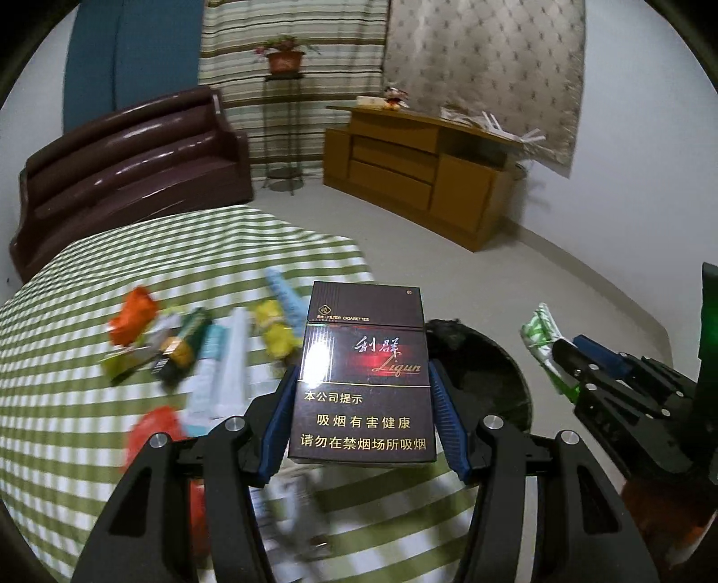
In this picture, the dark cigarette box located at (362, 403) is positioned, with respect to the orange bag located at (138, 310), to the right.
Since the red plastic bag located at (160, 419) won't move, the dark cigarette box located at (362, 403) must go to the left in the image to meet it.
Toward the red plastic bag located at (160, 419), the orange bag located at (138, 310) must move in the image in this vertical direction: down.
